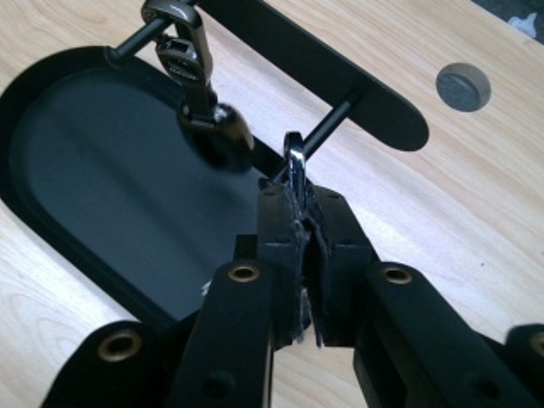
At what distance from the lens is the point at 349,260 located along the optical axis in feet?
0.257

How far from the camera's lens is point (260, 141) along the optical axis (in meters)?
0.291

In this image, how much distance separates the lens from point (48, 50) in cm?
32.8

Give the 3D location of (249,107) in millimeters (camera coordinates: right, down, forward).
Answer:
(-20, -84, 322)

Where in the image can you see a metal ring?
(294,160)

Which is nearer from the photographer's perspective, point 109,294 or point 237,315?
point 237,315

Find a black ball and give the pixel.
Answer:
(218, 135)

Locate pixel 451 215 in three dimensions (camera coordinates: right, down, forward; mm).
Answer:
(149, 9, 308)

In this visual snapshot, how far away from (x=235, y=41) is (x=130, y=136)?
0.421 ft

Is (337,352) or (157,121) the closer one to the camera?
(337,352)

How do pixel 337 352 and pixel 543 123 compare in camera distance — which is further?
pixel 543 123

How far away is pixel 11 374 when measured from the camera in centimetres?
26.6

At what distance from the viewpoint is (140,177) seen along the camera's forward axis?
302mm

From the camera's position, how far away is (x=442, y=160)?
319mm

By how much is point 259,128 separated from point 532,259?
0.251 m

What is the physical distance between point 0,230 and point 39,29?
18.5 cm

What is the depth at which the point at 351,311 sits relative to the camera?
0.081 m

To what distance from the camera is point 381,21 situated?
34.7 cm

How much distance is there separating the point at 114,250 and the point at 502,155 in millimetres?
336
